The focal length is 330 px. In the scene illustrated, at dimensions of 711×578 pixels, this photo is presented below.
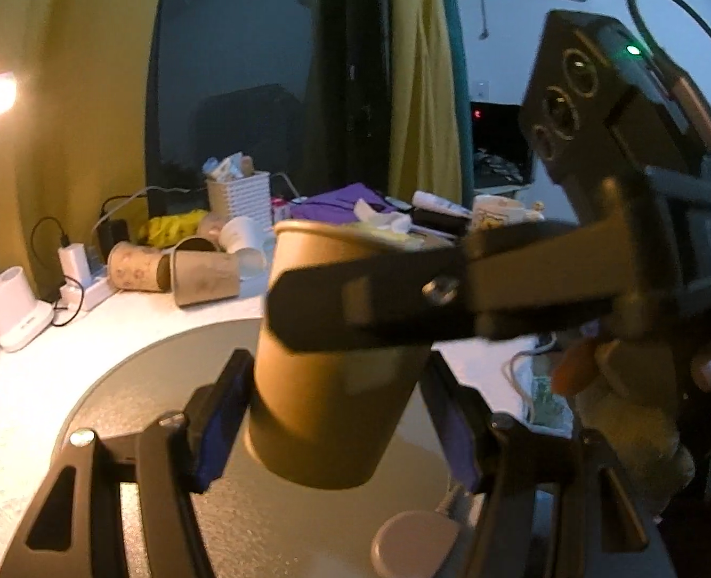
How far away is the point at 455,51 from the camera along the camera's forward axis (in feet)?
3.471

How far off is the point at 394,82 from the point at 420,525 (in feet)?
4.241

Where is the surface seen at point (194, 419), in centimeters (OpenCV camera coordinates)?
(-4.2, 3.6, 7.5)

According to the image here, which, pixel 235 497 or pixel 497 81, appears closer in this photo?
pixel 235 497

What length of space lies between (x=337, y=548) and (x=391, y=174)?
1.203 m

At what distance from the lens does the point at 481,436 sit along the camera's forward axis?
7.4 centimetres

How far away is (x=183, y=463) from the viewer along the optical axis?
6.2cm

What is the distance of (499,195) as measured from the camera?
1.458m

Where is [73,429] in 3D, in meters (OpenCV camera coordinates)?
(-0.229, 0.120, 0.175)

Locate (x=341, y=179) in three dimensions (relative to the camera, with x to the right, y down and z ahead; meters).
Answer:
(-0.054, -0.442, 1.273)

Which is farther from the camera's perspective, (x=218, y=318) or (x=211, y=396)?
(x=218, y=318)

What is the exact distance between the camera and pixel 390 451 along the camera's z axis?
217mm

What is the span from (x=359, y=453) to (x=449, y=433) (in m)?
0.030

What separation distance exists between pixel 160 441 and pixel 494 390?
0.263m

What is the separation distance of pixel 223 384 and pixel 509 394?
0.244 meters

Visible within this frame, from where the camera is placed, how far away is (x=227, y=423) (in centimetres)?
8.6

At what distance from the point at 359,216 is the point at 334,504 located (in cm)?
40.2

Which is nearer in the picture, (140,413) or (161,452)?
(161,452)

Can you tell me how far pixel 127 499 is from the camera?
0.473 ft

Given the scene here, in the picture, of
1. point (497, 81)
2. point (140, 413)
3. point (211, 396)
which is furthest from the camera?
point (497, 81)

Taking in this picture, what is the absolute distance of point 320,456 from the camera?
0.093 m

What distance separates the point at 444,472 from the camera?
197mm

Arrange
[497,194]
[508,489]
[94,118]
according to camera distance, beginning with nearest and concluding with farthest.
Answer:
[508,489] → [94,118] → [497,194]
